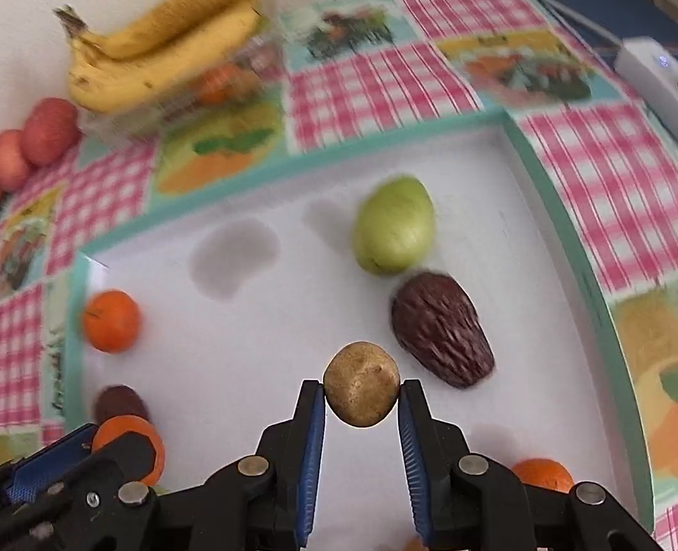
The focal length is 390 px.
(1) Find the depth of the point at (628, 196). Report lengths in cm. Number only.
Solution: 18.7
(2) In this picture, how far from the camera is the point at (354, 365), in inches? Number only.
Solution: 4.5
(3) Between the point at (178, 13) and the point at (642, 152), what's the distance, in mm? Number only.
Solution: 355
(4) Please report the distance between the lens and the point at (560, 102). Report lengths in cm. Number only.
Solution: 21.6
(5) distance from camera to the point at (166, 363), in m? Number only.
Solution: 0.210
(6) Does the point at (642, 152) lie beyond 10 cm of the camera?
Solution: yes
